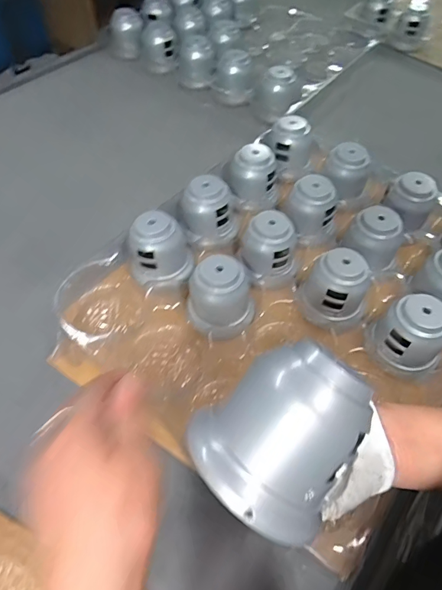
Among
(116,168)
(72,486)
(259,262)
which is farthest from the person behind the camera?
(116,168)

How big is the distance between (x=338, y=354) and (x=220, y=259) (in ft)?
0.635

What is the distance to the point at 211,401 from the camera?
0.467m

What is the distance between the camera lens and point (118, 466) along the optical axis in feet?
0.664

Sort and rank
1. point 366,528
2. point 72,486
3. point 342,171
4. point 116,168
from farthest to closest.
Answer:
point 116,168
point 342,171
point 366,528
point 72,486

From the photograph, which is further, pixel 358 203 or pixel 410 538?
pixel 358 203

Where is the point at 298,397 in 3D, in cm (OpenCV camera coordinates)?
(3.9, 5.1, 20.3)

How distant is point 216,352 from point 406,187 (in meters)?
0.373

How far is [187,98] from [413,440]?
2.714 ft

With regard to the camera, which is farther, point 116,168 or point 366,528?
point 116,168

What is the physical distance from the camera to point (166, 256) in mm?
538

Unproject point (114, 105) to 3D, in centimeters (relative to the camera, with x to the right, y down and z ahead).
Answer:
(-22.5, -40.2, 86.1)

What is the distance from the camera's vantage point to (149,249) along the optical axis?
0.522 meters

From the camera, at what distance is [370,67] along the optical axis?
1012 millimetres

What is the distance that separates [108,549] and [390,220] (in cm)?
51.6

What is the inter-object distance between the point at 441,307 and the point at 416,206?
0.198m

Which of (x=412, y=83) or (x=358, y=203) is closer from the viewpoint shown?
(x=358, y=203)

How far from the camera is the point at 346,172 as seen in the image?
0.641 m

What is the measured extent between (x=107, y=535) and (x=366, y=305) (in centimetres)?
44.9

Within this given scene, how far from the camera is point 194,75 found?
0.908 meters

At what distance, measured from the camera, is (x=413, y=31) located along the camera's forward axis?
3.590ft

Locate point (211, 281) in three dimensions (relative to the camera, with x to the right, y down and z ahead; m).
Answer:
(-0.011, -0.016, 0.478)

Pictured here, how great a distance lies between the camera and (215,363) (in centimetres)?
50.1
